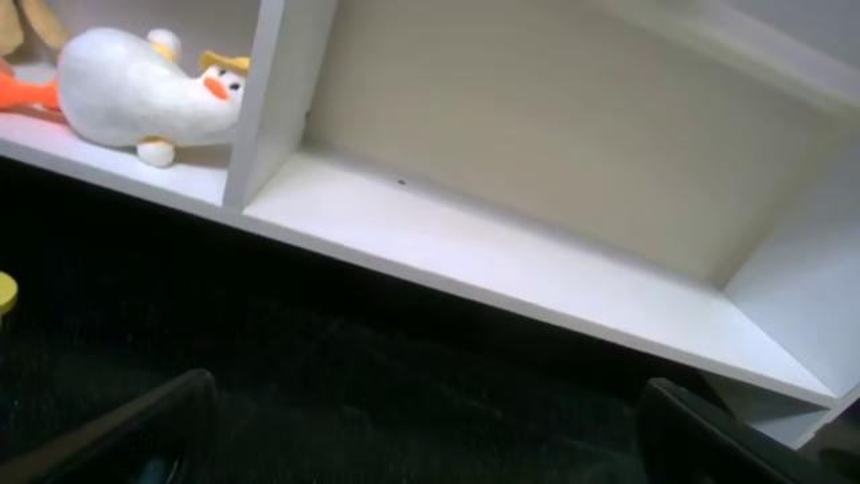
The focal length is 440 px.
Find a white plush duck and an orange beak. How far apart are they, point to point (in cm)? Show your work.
White plush duck: pixel (132, 101), depth: about 29.2 cm
Orange beak: pixel (212, 85), depth: about 30.7 cm
Gap in the image plane: about 4.9 cm
Depth gap = 30.7 - 29.2 = 1.5 cm
Straight-line distance = sqrt(gap in the image plane^2 + depth gap^2) = sqrt(4.9^2 + 1.5^2) = 5.1 cm
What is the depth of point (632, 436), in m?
0.382
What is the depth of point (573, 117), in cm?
46.7
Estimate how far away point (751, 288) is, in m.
0.508
